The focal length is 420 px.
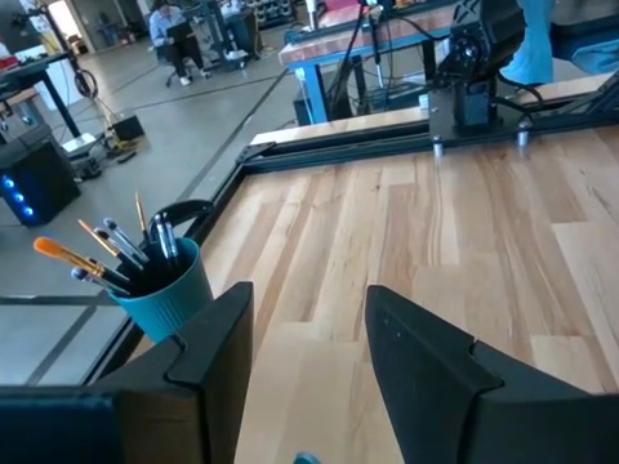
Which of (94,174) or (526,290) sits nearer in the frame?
(526,290)

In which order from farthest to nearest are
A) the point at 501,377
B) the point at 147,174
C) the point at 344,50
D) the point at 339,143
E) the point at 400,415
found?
the point at 147,174 → the point at 344,50 → the point at 339,143 → the point at 400,415 → the point at 501,377

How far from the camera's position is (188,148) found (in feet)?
11.620

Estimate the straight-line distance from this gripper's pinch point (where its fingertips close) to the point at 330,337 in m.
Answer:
0.280

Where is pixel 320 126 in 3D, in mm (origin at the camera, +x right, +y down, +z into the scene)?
(19, -201, 805)

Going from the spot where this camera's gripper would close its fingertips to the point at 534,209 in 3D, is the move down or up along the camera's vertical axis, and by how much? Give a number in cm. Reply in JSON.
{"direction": "up", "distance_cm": 4.4}

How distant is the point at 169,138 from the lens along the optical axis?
3928 mm

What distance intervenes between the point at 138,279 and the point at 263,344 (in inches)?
5.09

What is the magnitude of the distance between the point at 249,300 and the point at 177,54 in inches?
216.85

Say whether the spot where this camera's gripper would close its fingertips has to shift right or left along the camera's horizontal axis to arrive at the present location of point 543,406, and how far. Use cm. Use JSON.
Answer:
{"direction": "right", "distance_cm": 2.3}

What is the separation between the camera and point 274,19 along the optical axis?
5.907m

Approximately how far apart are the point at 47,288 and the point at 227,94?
312.4 cm

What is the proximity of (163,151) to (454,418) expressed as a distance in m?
3.930

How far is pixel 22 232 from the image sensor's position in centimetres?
296.4

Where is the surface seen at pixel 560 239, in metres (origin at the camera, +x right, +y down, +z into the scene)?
(0.238, 0.007, 0.413)

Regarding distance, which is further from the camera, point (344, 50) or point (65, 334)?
point (65, 334)

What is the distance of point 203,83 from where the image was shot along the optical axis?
5198 millimetres

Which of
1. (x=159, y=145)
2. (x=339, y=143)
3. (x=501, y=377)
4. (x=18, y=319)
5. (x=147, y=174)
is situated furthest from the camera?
(x=159, y=145)

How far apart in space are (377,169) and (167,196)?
8.131 feet

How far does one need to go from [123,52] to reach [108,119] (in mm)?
1749

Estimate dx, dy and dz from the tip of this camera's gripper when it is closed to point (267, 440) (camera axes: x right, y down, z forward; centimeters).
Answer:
(-3.4, 13.6, 20.0)

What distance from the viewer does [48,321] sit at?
197.7 cm

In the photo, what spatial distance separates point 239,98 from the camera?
4.465 metres

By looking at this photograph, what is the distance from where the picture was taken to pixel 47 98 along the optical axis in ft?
12.115

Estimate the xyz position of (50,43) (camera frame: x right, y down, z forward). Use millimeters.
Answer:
(-2213, -1619, 3409)

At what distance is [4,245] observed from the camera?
286.5 centimetres

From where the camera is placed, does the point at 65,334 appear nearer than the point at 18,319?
Yes
